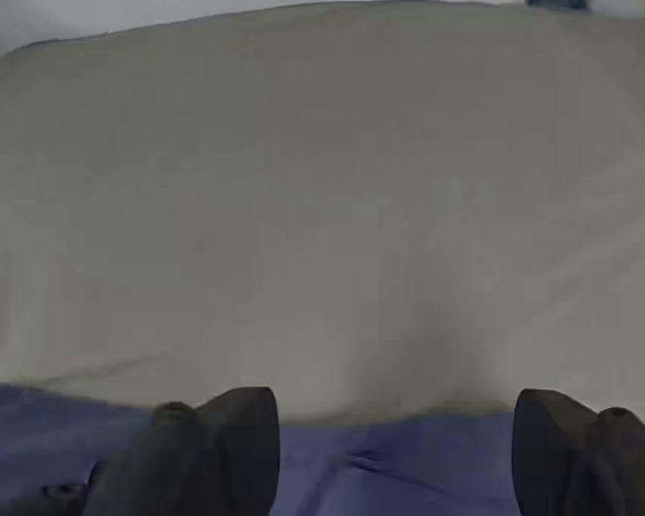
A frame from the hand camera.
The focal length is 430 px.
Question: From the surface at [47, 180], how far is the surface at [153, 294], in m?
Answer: About 0.328 m, straight-line.

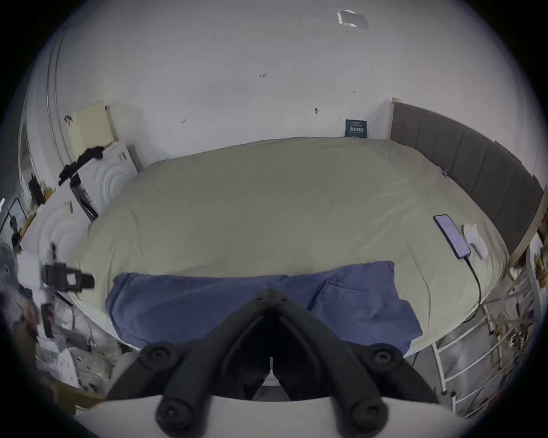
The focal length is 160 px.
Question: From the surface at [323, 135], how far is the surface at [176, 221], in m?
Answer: About 1.096 m, straight-line.

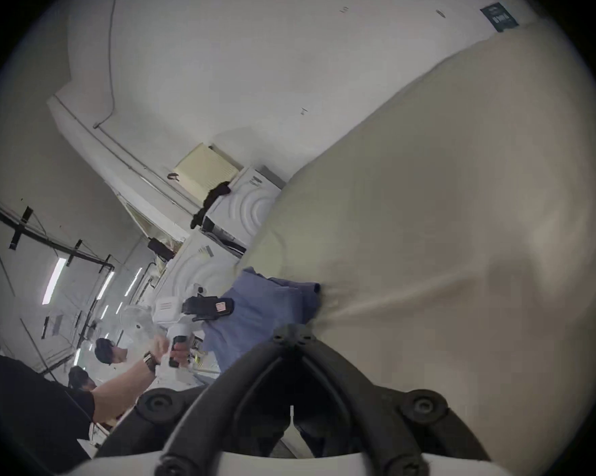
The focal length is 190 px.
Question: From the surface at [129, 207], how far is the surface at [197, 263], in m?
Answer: About 2.587 m, straight-line.

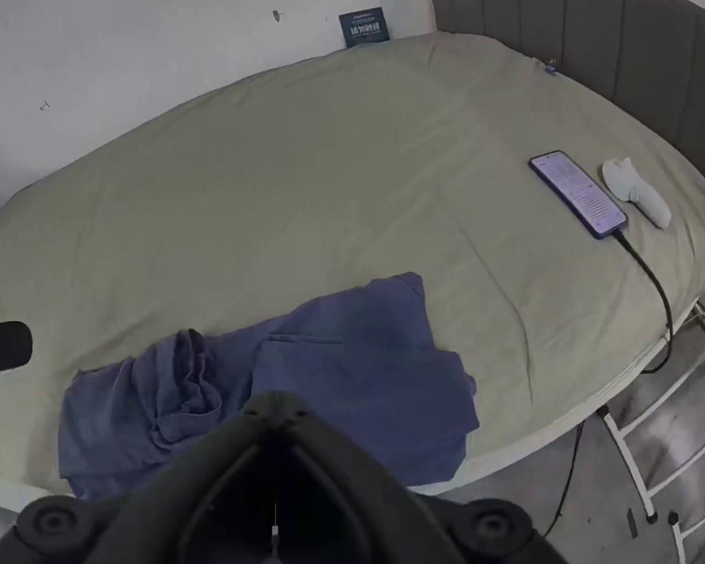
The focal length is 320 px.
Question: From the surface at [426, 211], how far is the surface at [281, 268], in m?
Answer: About 0.194 m, straight-line.

